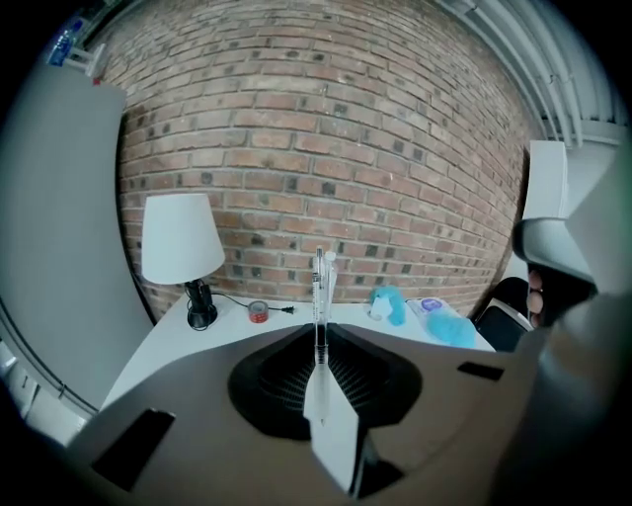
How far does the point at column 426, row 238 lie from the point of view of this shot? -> 505 mm
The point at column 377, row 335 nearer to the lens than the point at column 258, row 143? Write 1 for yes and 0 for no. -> 1
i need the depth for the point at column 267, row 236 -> 440 mm
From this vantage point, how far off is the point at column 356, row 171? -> 395 mm
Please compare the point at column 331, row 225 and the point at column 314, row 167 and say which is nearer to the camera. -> the point at column 314, row 167
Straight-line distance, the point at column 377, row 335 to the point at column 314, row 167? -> 415 mm
